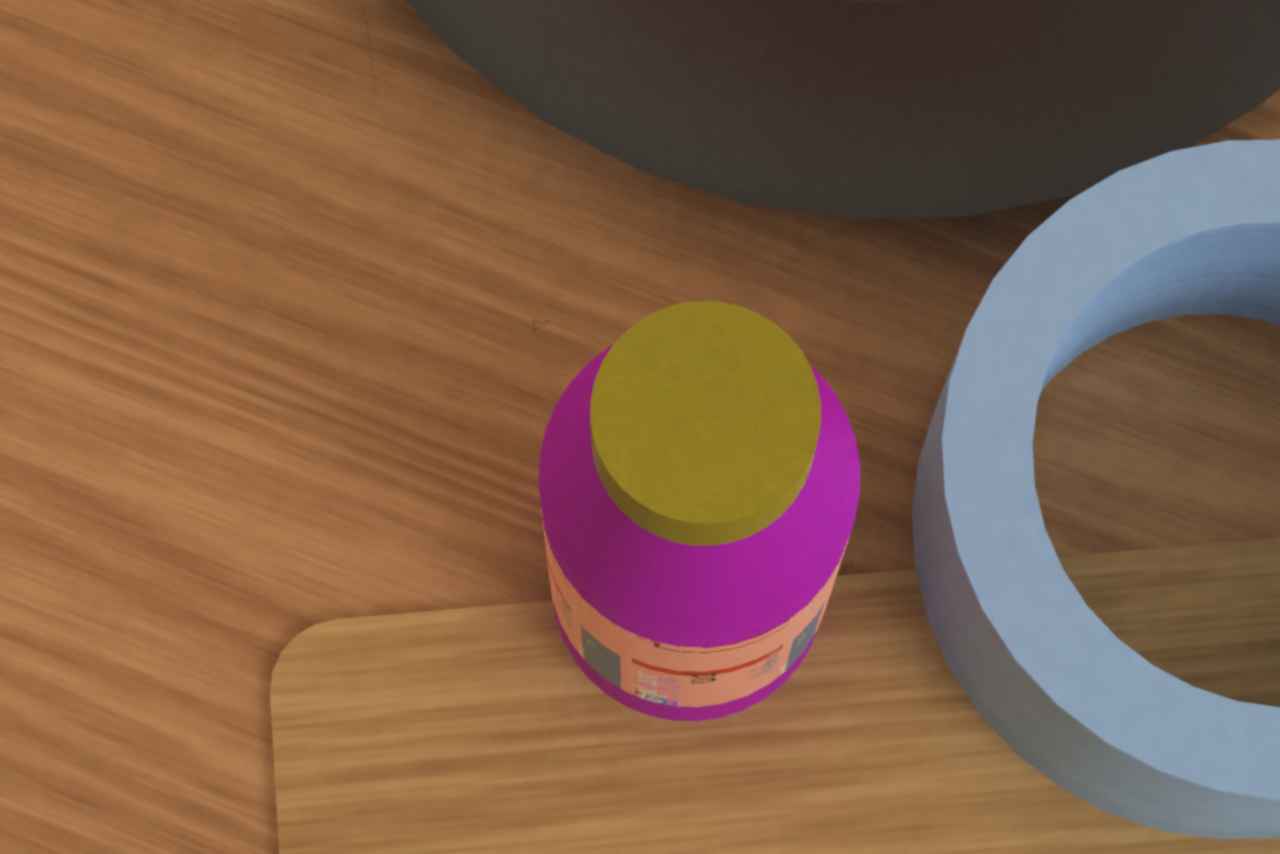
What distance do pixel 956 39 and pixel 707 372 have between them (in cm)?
14.6

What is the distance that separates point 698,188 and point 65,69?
4.54 inches

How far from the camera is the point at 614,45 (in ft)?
1.630

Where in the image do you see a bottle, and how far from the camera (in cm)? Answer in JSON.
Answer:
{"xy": [696, 510], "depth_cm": 37.4}

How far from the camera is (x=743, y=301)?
0.499 meters

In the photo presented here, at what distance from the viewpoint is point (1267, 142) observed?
0.454m

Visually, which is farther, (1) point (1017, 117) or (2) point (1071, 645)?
(1) point (1017, 117)

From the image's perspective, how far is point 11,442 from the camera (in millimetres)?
492

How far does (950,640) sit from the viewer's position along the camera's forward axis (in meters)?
0.470

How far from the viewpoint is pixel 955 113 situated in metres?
0.494

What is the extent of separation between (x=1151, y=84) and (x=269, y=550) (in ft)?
0.553

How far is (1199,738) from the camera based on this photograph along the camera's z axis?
430 mm

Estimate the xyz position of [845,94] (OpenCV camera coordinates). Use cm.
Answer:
(3.5, -5.7, 49.6)

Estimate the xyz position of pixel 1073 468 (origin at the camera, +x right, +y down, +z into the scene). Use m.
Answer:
(0.073, 0.007, 0.491)

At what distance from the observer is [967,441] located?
0.441 meters

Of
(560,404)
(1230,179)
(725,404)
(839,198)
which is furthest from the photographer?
(839,198)

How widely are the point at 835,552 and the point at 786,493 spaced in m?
0.033

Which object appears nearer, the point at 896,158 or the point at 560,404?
the point at 560,404
